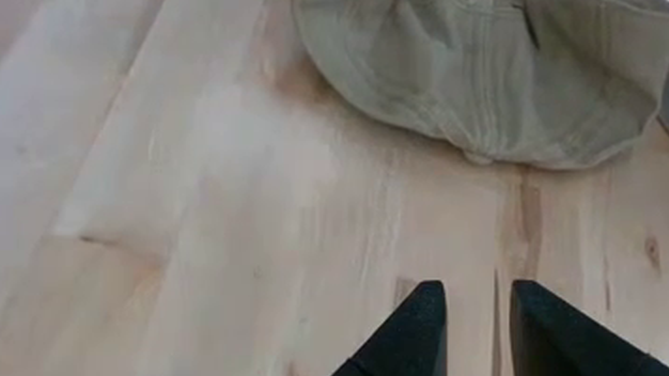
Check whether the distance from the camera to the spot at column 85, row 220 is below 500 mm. Yes.
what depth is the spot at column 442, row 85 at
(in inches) 11.3 in.
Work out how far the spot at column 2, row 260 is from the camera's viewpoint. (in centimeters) 23.3 cm.
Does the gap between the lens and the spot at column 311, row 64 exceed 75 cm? No.
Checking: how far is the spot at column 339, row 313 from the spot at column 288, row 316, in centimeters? 2.0 cm.
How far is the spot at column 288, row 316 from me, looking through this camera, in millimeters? 238 mm.
